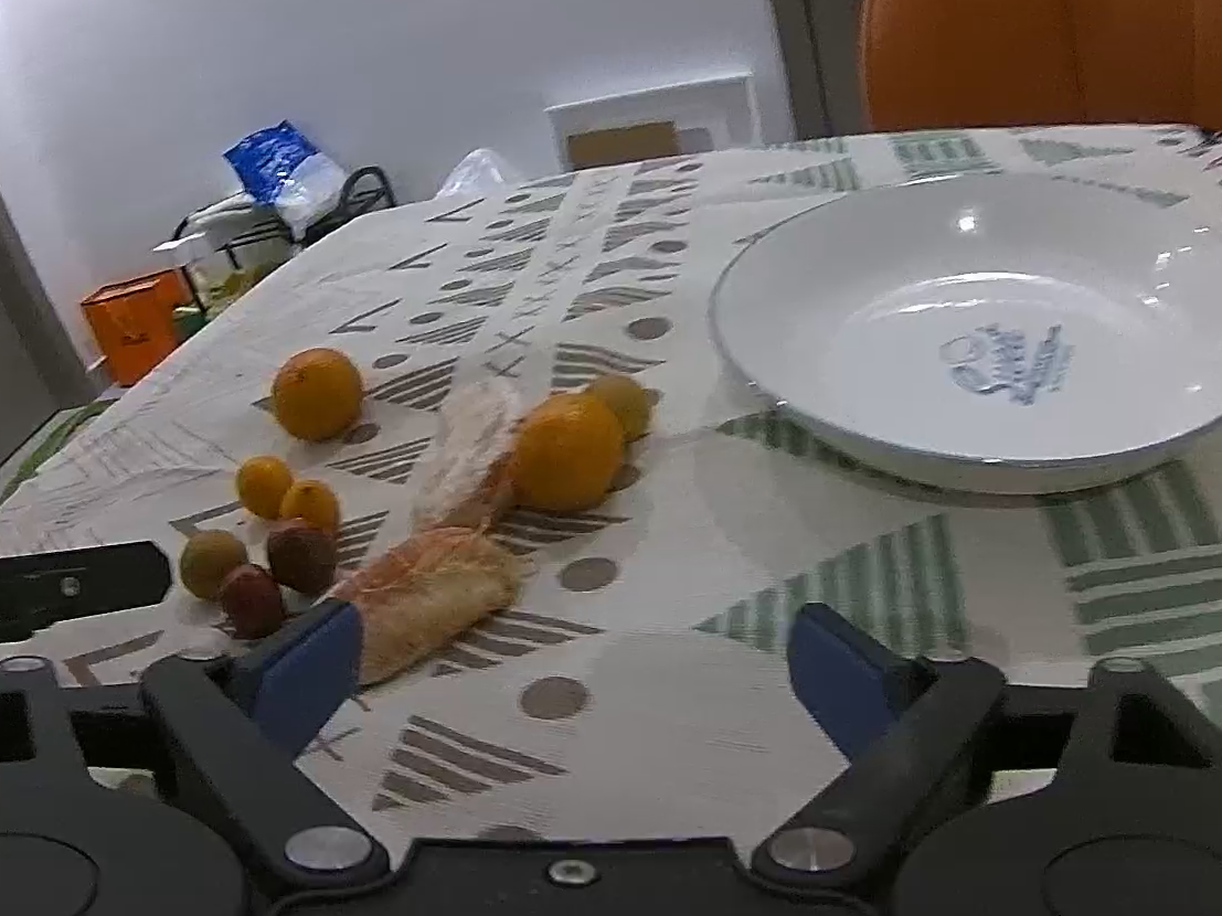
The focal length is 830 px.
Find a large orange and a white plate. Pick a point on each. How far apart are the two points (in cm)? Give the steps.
Large orange: pixel (570, 439), depth ≈ 26.6 cm
White plate: pixel (975, 330), depth ≈ 29.9 cm
Offset across the image ≈ 16.6 cm
Depth offset = 29.9 - 26.6 = 3.3 cm
Total distance = √(offset across the image² + depth offset²) = √(16.6² + 3.3²) = 16.9 cm
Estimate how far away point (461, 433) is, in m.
0.320
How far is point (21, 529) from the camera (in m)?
0.374
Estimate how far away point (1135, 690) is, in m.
0.073
